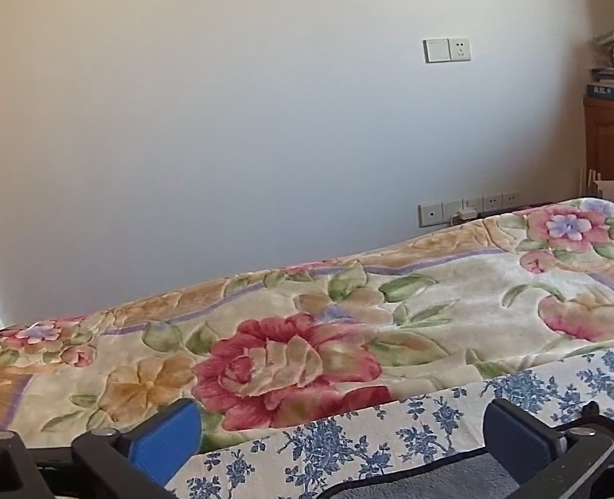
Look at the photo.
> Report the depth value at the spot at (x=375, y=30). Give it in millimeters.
1454 mm, roughly.
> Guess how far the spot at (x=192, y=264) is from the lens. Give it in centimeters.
166.0 cm from the camera.
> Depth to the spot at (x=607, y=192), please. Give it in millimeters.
Maybe 1400 mm.
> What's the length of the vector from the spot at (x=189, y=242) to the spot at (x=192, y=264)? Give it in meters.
Estimated: 0.084 m.
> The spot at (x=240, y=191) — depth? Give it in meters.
The camera is 1.595 m from the spot at (x=240, y=191).
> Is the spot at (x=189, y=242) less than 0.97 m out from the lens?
no
